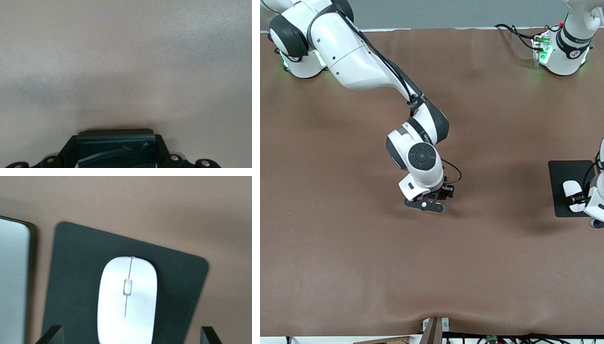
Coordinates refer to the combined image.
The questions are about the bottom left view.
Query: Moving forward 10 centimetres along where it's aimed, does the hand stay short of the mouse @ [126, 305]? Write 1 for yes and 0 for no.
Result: 0
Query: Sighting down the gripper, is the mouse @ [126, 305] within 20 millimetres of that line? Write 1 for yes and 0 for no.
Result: 1
